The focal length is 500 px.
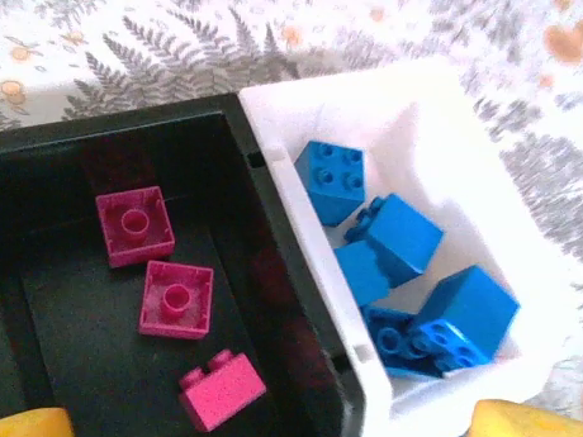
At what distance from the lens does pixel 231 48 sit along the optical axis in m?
0.330

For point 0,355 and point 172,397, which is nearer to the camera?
point 0,355

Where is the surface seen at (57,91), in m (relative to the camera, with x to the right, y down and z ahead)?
(-0.134, -0.072, 0.278)

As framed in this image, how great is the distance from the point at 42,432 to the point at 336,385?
0.401 ft

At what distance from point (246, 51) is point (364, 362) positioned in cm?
22.8

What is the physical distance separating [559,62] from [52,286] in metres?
0.432

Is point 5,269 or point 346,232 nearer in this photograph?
point 5,269

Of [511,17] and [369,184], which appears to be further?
[511,17]

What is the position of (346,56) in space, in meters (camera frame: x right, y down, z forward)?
(0.039, -0.115, 0.360)

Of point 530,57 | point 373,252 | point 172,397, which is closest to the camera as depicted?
point 172,397

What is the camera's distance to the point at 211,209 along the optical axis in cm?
25.6

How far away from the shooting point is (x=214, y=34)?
33.0cm

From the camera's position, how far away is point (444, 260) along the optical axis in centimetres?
29.7

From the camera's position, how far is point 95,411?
0.216 metres

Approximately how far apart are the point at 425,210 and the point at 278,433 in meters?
0.151

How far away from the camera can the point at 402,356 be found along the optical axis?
26.0 centimetres

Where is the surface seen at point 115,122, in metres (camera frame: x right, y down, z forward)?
(-0.070, -0.038, 0.195)

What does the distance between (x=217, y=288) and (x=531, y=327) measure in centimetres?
16.2

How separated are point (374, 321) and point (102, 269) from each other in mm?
144

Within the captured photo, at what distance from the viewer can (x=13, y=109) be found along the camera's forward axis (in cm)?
26.5

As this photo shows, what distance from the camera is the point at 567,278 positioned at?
345 millimetres

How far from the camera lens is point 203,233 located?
0.266 meters

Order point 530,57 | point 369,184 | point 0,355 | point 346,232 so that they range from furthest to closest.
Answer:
point 530,57 > point 369,184 > point 346,232 > point 0,355
